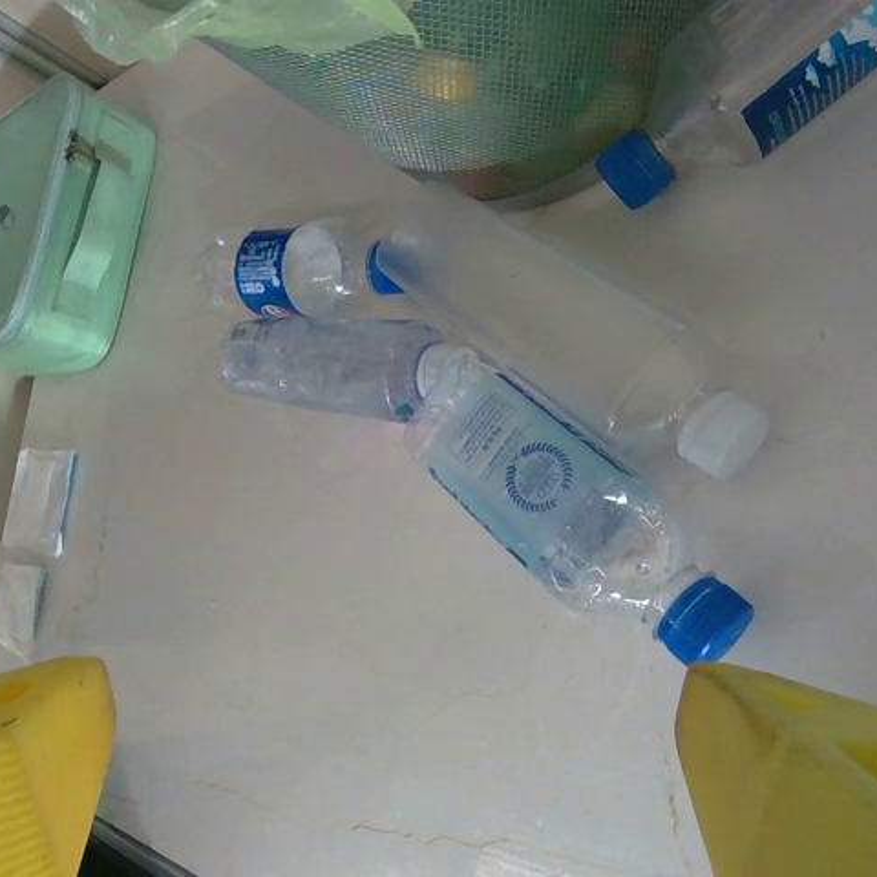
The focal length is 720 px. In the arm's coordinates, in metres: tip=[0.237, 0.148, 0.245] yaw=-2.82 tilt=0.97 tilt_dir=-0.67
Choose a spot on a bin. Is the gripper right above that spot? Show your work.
Bin: pixel (490, 83)
Going straight down, the gripper lands at: (784, 672)
Gap right in the image ≈ -0.055 m
Gap up in the image ≈ 0.227 m
Image right, in the arm's axes = (cos(yaw), sin(yaw)) = (cos(-2.82), sin(-2.82)) = (-0.949, -0.316)
Image up, in the arm's axes = (-sin(yaw), cos(yaw)) = (0.316, -0.949)
Move = gap right × image right + gap up × image up = -0.055 × (-0.949, -0.316) + 0.227 × (0.316, -0.949) = (0.124, -0.198) m
Target = tip + move = (0.237, 0.148) + (0.124, -0.198) = (0.361, -0.050) m
Length of the move = √(0.124² + (-0.198)²) = 0.234 m
Lined up (within 0.02 m)? 0.234 ≥ 0.02, so no
